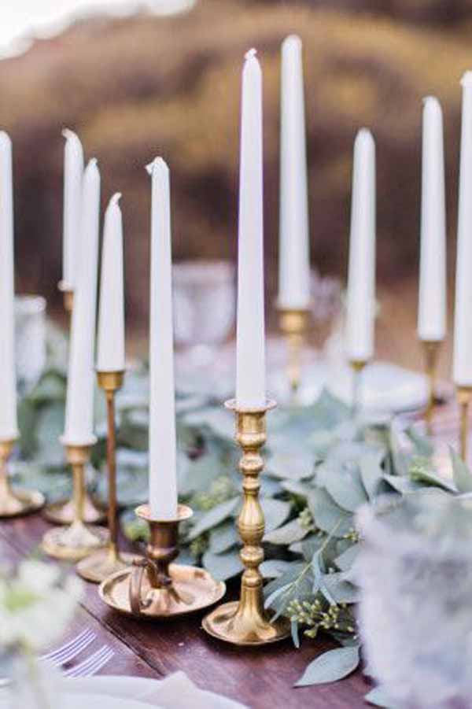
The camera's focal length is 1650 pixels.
Prompt: how far is it the silver fork at (69, 649) to the white taper candle at (252, 245)
I need it in m. Number only.
Response: 0.307

Prompt: The white taper candle at (252, 245) — real length (m)? Number only.
Response: 0.232

Prompt: Give an estimate of the overall length of the gold candlestick holder at (250, 530). I need it in m. Number only.
Response: 0.158

